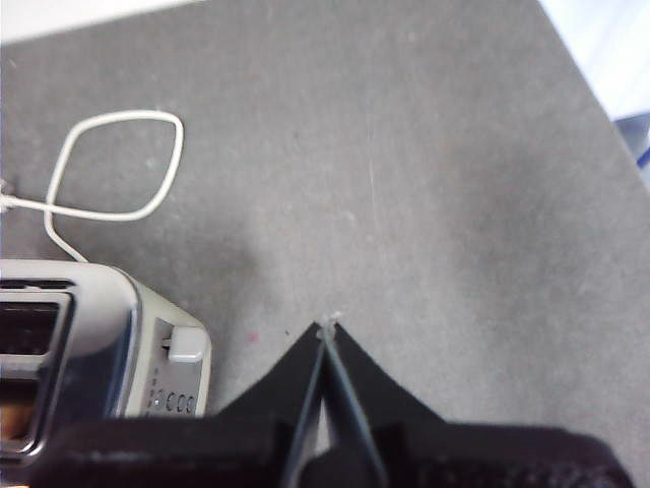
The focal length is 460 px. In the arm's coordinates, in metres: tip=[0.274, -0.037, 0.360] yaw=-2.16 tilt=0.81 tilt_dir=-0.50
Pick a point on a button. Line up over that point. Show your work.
Button: pixel (188, 343)
Going straight down, the gripper lands at: (363, 420)
Gap right in the image ≈ -0.129 m
Gap up in the image ≈ 0.046 m
Image right, in the arm's axes = (cos(yaw), sin(yaw)) = (cos(-2.16), sin(-2.16)) = (-0.556, -0.831)
Image up, in the arm's axes = (-sin(yaw), cos(yaw)) = (0.831, -0.556)
Move = gap right × image right + gap up × image up = -0.129 × (-0.556, -0.831) + 0.046 × (0.831, -0.556) = (0.110, 0.082) m
Goal = tip + move = (0.274, -0.037) + (0.110, 0.082) = (0.384, 0.045) m
Length of the move = √(0.110² + 0.082²) = 0.137 m
Lined up before moving (within 0.02 m)? 0.137 ≥ 0.02, so no
